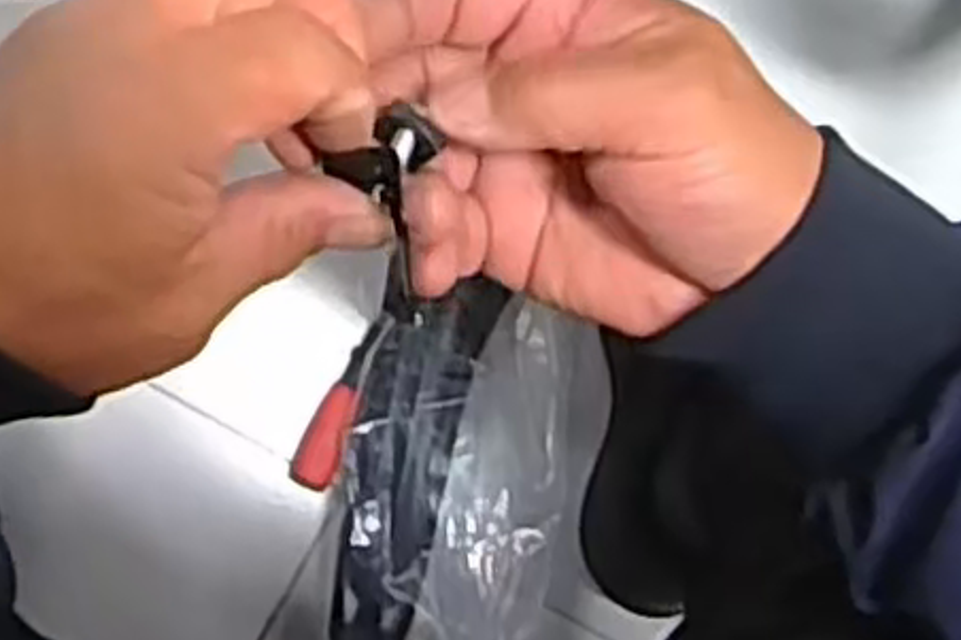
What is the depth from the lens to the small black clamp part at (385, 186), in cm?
36.1
